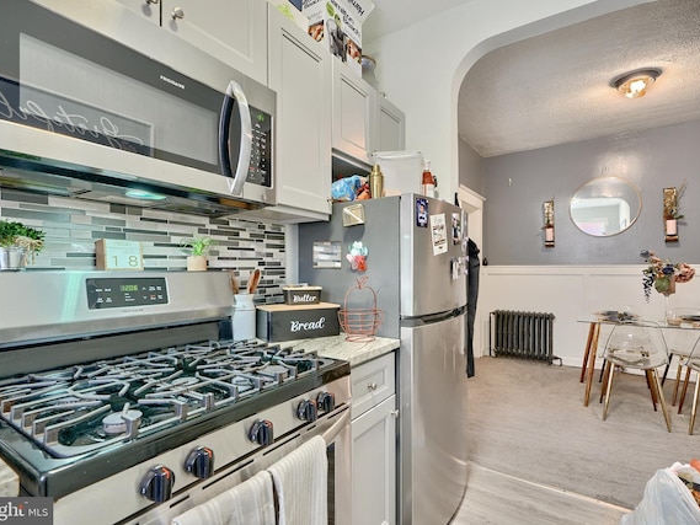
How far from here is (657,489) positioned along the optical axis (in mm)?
1386

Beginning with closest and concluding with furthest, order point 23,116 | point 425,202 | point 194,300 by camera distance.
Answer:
point 23,116
point 194,300
point 425,202

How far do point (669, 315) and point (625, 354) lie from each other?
777 mm

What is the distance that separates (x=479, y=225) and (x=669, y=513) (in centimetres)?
378

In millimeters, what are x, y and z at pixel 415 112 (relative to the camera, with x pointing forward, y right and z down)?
(2220, 405, -924)

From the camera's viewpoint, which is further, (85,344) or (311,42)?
(311,42)

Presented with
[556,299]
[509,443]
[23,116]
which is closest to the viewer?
[23,116]

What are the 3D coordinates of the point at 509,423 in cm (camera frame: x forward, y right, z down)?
(272, 122, 122)

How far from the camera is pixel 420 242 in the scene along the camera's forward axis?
1477mm

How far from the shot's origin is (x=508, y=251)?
4832mm

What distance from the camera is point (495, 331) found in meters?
4.74

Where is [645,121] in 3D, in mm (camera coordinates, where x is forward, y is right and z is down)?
(3787, 3172, -1518)

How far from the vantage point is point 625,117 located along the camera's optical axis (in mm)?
3697

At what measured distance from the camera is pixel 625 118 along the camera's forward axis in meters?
3.72

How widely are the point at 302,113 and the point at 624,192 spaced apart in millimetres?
4280

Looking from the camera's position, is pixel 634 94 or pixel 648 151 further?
pixel 648 151

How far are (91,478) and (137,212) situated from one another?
95 cm

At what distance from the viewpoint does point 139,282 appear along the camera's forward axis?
1143 mm

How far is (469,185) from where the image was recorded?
4.54m

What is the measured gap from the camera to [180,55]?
104 centimetres

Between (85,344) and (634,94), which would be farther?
(634,94)

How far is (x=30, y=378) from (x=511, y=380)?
3.87 meters

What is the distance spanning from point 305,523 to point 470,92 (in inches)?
135
